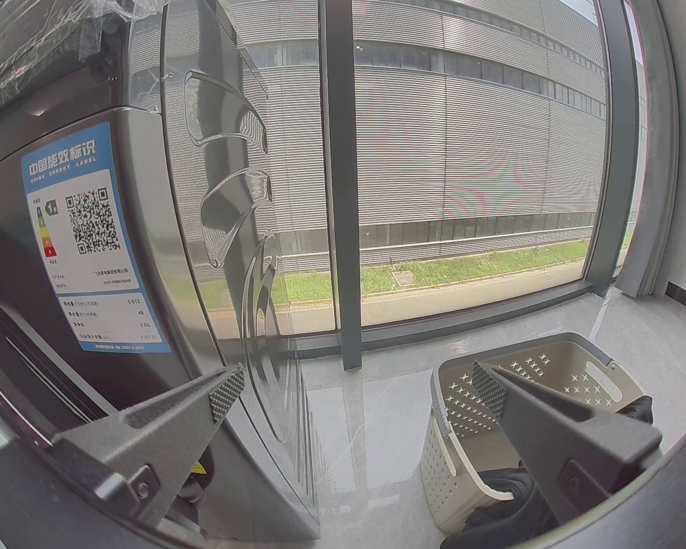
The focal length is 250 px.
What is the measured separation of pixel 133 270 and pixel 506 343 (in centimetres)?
112.3

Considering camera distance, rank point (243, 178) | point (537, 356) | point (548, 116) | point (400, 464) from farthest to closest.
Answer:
point (548, 116) → point (400, 464) → point (537, 356) → point (243, 178)

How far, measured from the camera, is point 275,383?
0.304 meters

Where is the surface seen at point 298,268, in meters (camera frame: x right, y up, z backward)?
(-0.148, 0.018, -0.812)

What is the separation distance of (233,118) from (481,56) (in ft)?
2.958

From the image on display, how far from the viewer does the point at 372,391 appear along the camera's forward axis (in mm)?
762

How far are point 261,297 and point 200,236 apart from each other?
16.3cm

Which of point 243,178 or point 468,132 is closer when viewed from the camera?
point 243,178

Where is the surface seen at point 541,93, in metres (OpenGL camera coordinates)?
(0.797, 0.702, -0.630)

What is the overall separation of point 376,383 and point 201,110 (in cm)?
83.7

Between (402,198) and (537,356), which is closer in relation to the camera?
(537,356)

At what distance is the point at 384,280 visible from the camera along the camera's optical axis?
0.900m

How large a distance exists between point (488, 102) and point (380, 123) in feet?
1.378

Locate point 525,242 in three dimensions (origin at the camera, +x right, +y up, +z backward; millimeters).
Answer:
(817, 124, -926)

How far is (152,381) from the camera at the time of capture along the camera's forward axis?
0.118 m

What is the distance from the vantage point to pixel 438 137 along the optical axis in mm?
684

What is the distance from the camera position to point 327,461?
0.560 metres

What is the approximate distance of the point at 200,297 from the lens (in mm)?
132

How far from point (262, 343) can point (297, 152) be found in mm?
573

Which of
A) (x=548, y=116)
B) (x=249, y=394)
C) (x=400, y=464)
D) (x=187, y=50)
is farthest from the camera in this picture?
(x=548, y=116)

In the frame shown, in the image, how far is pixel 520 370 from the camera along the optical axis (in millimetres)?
443

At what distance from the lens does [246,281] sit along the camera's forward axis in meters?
0.233
